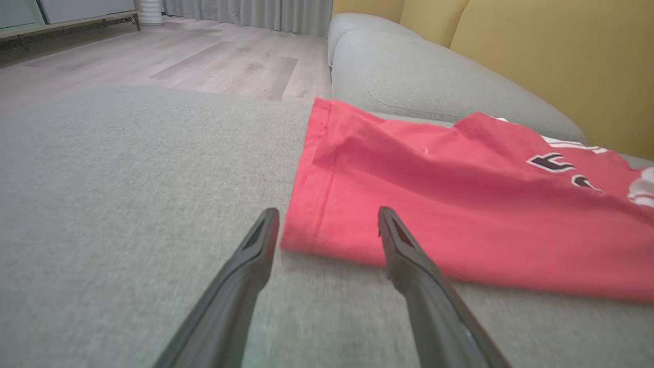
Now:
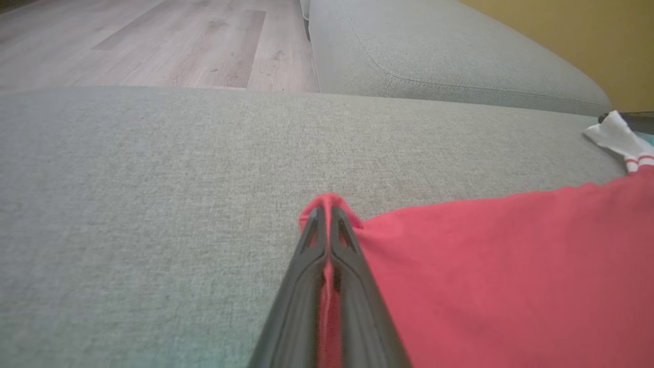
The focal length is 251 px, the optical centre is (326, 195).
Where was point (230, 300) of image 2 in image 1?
[229, 168]
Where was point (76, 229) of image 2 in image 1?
[156, 138]
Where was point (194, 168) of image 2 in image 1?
[222, 123]
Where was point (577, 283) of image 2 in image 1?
[435, 191]
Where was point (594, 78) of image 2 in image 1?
[573, 117]
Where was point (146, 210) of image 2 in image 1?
[193, 135]
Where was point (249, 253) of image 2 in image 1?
[244, 155]
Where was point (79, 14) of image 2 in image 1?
[143, 50]
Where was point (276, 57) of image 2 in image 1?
[301, 95]
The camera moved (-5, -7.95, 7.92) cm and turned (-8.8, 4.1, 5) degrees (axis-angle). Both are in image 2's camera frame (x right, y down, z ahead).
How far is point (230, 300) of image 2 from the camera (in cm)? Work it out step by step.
Same point in image 1: (229, 168)
Lens distortion: small
Corrected for the turn = (229, 168) rotated by (8.8, -4.1, -5) degrees = (201, 137)
Parallax in y = 137 - 300 = -163 px
Pixels from centre = 137 - 195 = -58 px
Depth = (focal length · move down - pixels from centre · move ahead) / parallax = (251 · (-7.95) - (-58) · 7.92) / (-163) = (-1995.45 - (-459.36)) / (-163) = -1536.09 / (-163) = 9.4 cm
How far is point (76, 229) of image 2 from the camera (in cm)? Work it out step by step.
Same point in image 1: (156, 138)
Lens distortion: too large to triangulate
Depth by eye ≈ 10.7 cm
